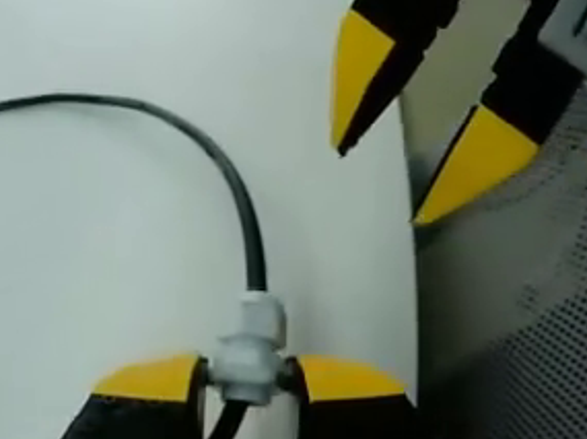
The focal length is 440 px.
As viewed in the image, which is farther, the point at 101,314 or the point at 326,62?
the point at 326,62

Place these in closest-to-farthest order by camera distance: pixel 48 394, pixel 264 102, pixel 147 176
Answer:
pixel 48 394, pixel 147 176, pixel 264 102

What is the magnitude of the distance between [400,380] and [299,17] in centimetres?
26.5

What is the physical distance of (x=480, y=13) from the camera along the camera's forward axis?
1.780 m

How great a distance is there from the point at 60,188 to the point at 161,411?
0.592ft

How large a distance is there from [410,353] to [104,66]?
261 millimetres

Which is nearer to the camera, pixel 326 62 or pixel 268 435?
pixel 268 435

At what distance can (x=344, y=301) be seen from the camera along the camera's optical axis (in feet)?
0.676

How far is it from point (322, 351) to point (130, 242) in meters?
0.107

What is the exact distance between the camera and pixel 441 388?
19.9 centimetres

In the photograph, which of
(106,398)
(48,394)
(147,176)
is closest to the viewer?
(106,398)

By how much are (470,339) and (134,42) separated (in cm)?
29.2

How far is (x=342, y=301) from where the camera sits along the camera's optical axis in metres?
0.206

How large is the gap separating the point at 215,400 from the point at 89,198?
125 millimetres

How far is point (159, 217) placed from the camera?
0.217 metres

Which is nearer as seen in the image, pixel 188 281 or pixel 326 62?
pixel 188 281

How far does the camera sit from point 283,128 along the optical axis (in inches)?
10.01

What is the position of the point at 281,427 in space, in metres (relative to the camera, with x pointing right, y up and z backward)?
(-0.003, -0.091, -0.174)

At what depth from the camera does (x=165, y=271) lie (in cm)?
20.3

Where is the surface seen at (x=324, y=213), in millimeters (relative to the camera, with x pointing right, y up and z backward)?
(16, 3, -229)

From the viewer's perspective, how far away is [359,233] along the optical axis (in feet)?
0.738

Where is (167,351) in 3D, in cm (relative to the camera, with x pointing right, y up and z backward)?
(-5.5, -6.1, -18.5)

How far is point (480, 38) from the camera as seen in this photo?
5.445 feet
